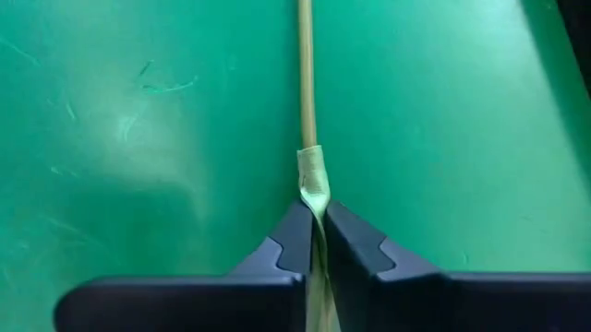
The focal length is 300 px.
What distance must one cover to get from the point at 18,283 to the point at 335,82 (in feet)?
0.422

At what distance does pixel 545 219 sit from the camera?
0.428 ft

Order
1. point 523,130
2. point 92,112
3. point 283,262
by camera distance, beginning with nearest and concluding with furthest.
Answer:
1. point 283,262
2. point 92,112
3. point 523,130

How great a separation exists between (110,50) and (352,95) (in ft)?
0.284

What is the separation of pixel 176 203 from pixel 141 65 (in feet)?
0.161

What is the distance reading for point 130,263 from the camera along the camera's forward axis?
10.3 centimetres

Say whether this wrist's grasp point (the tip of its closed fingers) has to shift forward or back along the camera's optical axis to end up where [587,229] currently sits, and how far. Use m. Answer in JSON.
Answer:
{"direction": "forward", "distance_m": 0.025}

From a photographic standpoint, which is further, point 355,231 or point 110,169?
point 110,169

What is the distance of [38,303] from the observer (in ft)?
0.324

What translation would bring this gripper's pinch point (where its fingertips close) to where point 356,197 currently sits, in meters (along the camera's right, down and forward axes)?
(0.014, -0.006, 0.007)

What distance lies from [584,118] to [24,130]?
0.723ft

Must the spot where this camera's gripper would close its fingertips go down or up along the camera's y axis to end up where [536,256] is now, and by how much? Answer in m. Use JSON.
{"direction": "down", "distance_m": 0.022}

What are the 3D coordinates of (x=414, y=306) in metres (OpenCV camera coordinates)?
(0.018, 0.022, 0.045)

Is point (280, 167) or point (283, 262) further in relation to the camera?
point (280, 167)

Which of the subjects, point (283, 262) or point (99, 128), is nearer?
point (283, 262)

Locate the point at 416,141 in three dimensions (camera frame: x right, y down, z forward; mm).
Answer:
(49, -9, 120)

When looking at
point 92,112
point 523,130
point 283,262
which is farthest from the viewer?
point 523,130

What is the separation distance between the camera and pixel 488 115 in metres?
0.125

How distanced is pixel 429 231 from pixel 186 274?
0.096m

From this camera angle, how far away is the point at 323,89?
0.370ft

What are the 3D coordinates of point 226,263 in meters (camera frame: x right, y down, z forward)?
(-0.024, 0.036, 0.109)

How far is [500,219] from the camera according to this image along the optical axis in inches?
5.00

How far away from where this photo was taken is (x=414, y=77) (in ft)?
0.389

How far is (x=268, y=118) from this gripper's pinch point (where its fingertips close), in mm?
41

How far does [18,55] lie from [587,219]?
0.764ft

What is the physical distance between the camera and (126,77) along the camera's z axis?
0.331ft

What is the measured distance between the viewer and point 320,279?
0.099 m
